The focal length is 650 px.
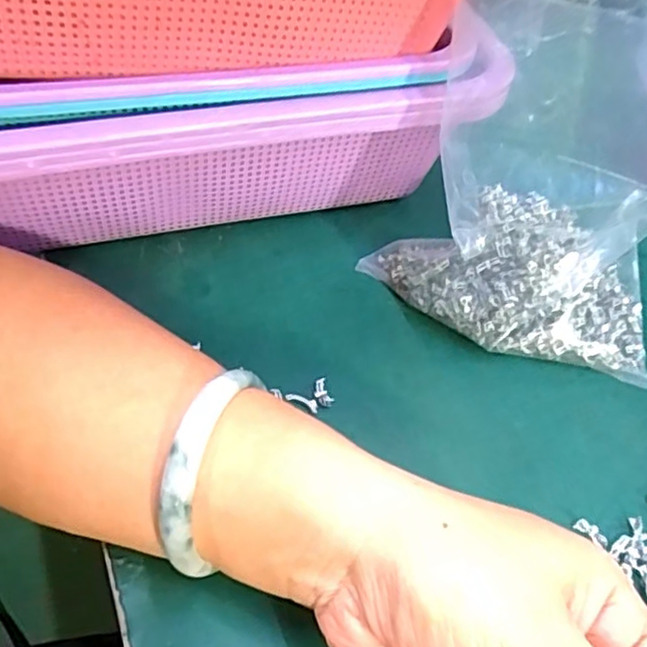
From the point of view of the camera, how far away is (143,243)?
0.339 metres

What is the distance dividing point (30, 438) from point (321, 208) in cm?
20.8

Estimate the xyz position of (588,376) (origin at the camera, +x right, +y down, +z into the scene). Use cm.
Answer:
(12.8, 2.5, 32.0)

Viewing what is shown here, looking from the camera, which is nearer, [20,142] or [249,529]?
[249,529]

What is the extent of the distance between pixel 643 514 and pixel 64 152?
0.275m

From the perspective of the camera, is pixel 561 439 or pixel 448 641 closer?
pixel 448 641

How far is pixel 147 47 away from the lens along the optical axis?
0.964 feet

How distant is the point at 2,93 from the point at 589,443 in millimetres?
283

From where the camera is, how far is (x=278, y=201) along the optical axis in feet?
1.141

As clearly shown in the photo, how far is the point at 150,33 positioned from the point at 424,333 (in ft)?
0.622

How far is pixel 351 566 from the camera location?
0.186 m

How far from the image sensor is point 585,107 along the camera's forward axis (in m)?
0.324

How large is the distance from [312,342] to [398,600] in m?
0.158

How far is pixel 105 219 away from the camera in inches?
12.22

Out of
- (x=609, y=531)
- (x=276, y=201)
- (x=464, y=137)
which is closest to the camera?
(x=609, y=531)

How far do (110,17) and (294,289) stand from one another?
0.497ft

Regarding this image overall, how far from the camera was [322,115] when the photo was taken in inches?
11.03

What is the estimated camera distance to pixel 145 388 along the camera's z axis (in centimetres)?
21.3

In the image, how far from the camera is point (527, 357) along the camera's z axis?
0.321 m

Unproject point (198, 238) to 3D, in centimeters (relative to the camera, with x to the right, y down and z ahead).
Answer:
(-6.7, -4.6, 34.8)

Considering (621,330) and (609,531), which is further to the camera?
(621,330)

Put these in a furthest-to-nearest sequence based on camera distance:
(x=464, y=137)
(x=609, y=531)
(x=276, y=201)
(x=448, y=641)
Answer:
(x=276, y=201)
(x=464, y=137)
(x=609, y=531)
(x=448, y=641)

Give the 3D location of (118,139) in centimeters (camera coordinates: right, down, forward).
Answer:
(-8.2, -7.3, 25.6)
